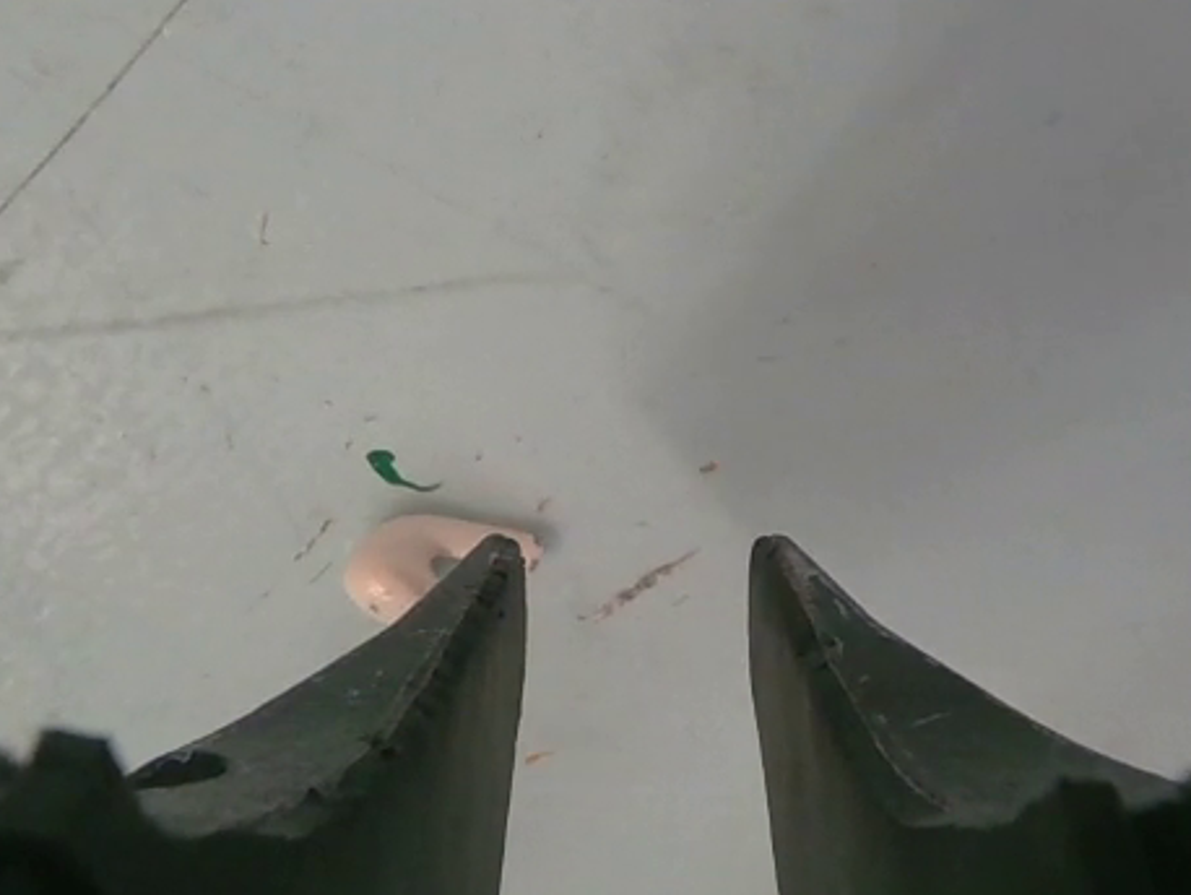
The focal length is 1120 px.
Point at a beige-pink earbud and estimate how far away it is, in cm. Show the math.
Position in the image: (417, 547)
Edges: (347, 588), (505, 526)
Size in pixels = √((505 - 347)² + (588 - 526)²) = 170 px
True size ≈ 2.7 cm
Depth = focal length · true size / size in pixels = 1120 · 2.7 / 170 = 17.8 cm
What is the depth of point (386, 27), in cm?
15.6
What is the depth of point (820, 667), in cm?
9.6
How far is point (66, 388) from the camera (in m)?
0.171
